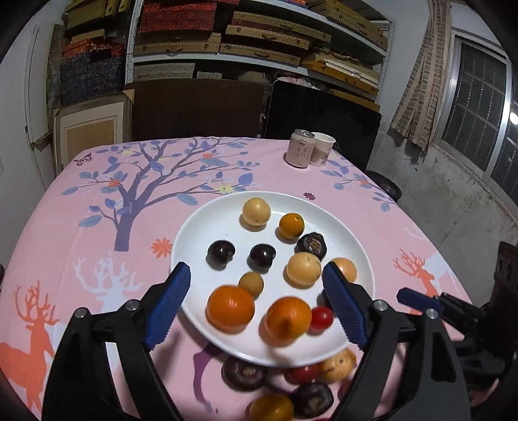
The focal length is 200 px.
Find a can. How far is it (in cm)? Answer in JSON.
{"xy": [301, 146], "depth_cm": 46.8}
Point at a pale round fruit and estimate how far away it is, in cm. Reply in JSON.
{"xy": [303, 268], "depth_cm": 21.9}
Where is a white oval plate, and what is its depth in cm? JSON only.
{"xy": [214, 221], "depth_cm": 27.5}
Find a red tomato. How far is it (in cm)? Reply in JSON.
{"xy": [322, 317], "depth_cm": 17.4}
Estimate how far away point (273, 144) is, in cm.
58.2
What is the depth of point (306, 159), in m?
0.49
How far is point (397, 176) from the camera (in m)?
1.33
